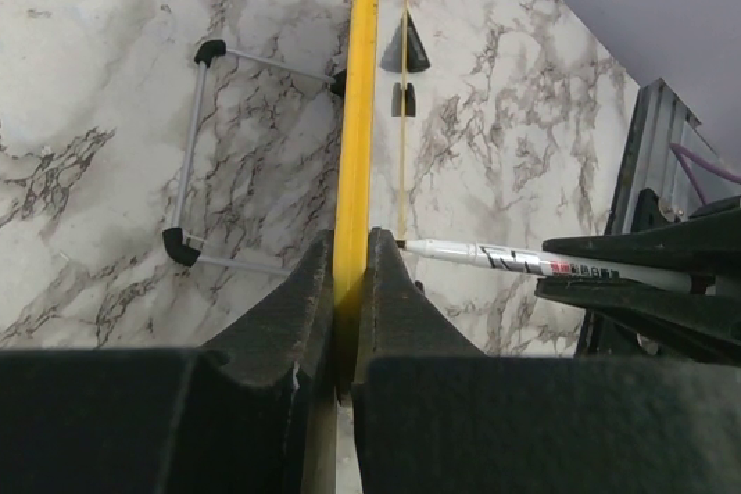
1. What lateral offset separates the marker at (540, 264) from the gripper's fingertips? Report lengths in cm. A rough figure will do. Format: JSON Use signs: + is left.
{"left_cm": -7}
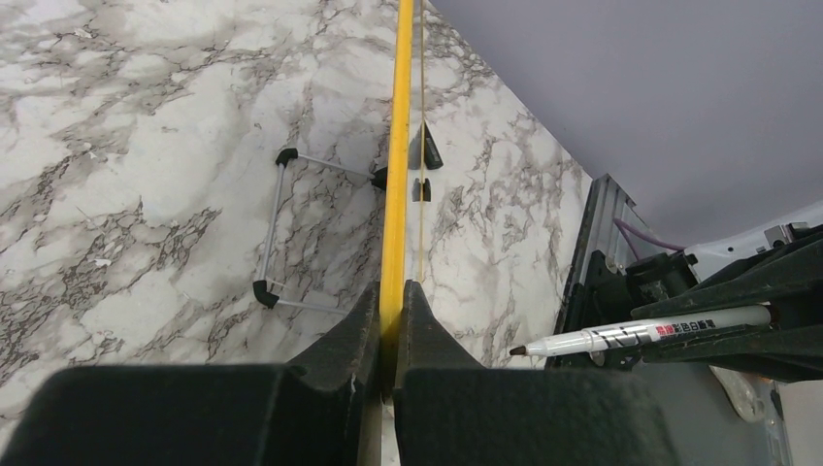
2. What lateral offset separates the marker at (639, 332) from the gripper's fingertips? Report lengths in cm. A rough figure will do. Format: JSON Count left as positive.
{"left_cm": -10}
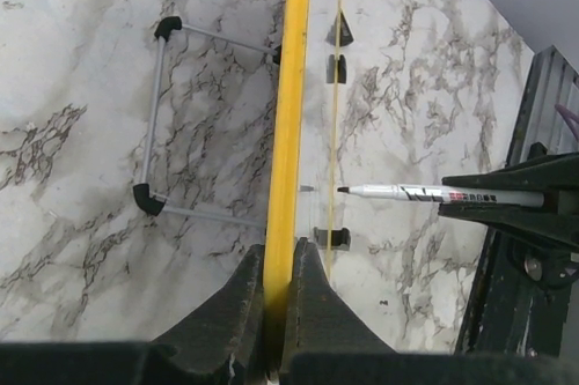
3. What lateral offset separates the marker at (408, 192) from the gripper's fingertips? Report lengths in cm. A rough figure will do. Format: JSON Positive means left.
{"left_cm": -7}
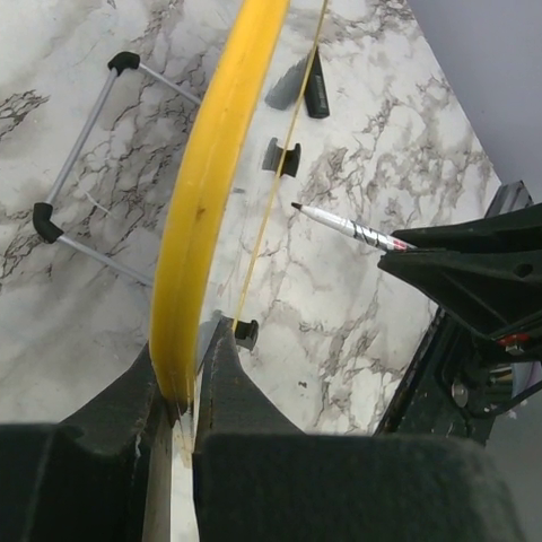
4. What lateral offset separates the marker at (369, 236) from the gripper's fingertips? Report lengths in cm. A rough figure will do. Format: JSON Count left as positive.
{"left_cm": -10}
